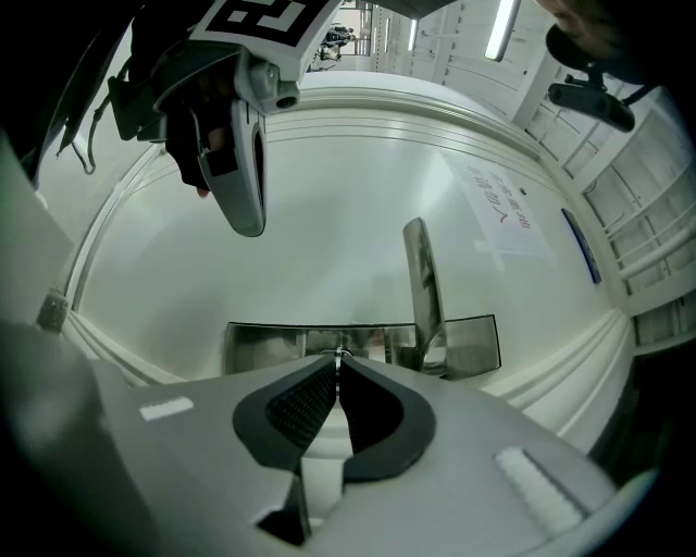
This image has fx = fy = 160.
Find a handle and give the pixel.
x=421, y=284

